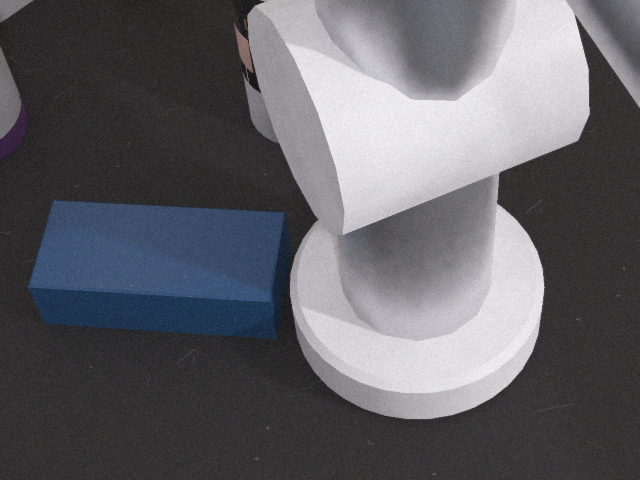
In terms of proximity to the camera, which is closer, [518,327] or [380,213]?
[380,213]

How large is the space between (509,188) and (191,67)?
211mm

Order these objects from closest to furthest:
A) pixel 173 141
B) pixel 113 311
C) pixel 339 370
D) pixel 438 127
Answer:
pixel 438 127, pixel 339 370, pixel 113 311, pixel 173 141

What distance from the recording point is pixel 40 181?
726 mm

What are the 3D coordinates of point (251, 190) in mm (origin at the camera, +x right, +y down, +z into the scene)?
(-39, -28, 711)

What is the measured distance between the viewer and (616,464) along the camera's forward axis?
602 millimetres

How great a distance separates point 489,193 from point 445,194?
0.112ft

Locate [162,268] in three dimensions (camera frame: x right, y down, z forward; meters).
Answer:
(-0.080, 0.014, 0.638)

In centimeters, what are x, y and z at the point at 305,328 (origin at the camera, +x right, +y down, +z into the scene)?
(-0.7, 4.4, 61.8)

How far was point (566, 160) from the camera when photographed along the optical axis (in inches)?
27.87

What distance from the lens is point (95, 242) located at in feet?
2.134

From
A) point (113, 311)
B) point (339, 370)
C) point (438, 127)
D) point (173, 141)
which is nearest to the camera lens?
point (438, 127)

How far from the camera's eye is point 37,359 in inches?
25.89

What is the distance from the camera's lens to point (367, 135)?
1.504ft

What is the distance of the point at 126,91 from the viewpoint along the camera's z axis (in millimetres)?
761

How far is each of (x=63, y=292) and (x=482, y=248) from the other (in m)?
0.217

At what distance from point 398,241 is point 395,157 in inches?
3.23

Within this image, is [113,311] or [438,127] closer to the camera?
[438,127]

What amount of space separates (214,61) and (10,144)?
0.436ft

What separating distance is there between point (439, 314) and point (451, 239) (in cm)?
6.0

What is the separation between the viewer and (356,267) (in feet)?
1.898

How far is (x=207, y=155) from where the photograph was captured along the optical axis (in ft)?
2.389
